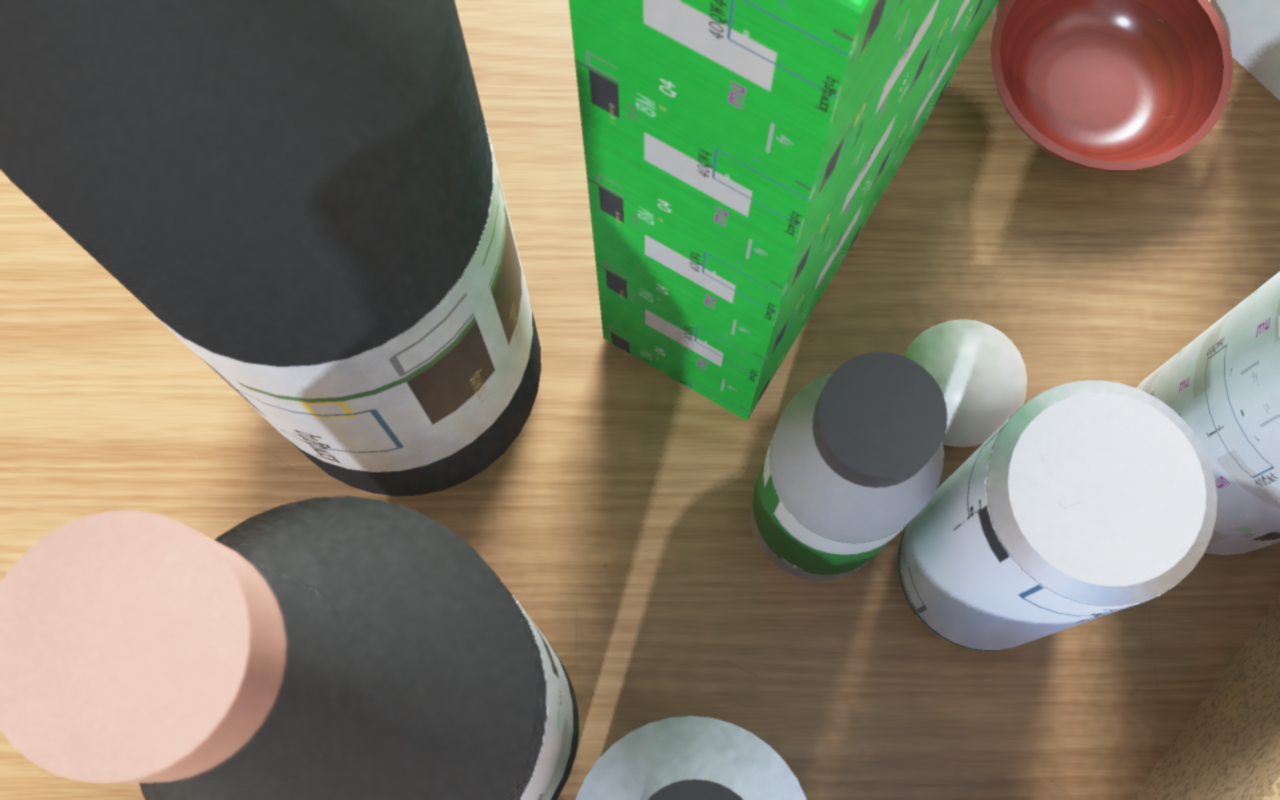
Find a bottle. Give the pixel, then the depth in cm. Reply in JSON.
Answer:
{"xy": [849, 466], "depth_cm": 34.0}

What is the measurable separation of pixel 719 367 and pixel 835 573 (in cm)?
7.3

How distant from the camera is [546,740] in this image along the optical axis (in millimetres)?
317

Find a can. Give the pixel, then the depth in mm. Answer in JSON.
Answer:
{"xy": [1060, 519], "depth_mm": 335}

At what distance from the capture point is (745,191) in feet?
1.011

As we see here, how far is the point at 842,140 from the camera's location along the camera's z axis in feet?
0.960

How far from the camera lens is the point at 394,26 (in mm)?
245

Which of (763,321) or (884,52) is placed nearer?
(884,52)

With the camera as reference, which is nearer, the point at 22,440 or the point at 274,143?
the point at 274,143

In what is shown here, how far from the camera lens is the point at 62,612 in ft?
0.540

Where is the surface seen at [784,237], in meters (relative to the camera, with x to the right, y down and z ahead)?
(0.031, -0.035, 0.319)

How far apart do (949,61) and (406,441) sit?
0.202 meters

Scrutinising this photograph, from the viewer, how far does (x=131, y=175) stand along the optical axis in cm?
23.8

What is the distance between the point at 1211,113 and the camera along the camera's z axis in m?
0.477

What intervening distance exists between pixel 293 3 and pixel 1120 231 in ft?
1.123

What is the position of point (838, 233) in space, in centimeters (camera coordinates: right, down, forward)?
(5.5, -4.6, 41.1)

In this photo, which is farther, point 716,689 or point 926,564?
point 716,689

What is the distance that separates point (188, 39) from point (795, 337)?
0.285m

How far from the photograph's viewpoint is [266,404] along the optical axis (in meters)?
0.368
